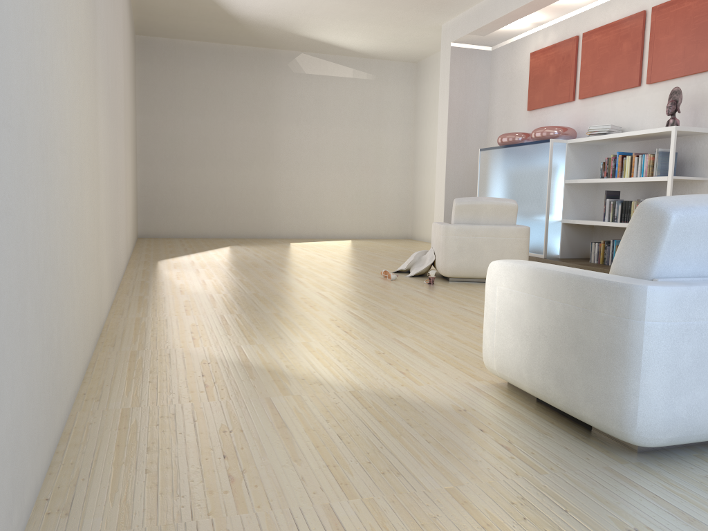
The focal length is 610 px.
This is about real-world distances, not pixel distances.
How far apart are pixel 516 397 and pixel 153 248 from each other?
24.7 ft

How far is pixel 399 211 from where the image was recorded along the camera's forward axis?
500 inches

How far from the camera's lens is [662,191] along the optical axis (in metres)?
6.42

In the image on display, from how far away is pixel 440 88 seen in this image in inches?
386

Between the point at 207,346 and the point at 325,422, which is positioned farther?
the point at 207,346

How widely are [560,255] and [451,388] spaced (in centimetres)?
514

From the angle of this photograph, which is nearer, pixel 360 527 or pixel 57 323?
pixel 360 527

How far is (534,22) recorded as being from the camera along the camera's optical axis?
8273 millimetres

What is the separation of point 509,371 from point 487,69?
809 cm

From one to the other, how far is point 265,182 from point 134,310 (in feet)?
25.6

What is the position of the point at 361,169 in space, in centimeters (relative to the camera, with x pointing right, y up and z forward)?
(16, 193, 1237)

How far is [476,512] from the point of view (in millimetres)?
1601

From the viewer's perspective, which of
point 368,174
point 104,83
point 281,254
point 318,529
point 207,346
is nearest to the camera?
point 318,529

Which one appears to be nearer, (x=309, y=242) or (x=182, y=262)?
(x=182, y=262)

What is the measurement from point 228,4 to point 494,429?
330 inches

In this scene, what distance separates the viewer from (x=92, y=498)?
1622mm

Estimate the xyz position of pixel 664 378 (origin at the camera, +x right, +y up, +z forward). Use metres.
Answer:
(0.95, -0.35, 1.88)

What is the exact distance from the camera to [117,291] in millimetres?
5048

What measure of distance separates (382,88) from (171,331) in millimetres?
9675

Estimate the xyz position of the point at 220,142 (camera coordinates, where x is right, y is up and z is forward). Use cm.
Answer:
(-250, 230, 1145)

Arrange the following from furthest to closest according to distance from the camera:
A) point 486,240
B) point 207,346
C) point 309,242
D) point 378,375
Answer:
1. point 309,242
2. point 486,240
3. point 207,346
4. point 378,375

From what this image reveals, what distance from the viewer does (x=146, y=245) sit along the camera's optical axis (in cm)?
954

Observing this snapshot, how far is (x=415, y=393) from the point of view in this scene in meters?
2.57
